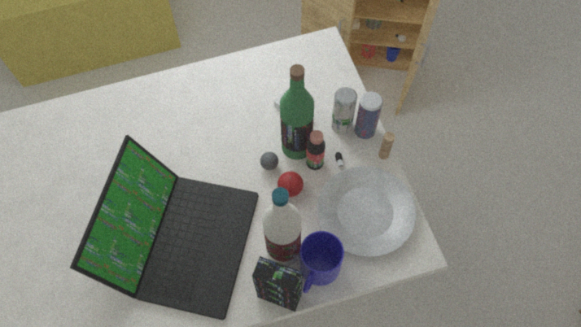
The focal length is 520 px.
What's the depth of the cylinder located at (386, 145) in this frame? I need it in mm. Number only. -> 1205
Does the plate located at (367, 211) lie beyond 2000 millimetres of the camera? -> nope
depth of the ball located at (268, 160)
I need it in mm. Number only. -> 1218
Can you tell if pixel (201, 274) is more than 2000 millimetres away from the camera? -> nope
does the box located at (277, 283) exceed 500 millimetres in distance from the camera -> yep
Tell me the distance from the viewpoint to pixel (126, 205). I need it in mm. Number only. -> 1084
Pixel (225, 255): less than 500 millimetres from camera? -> nope
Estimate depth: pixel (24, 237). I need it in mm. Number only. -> 1177
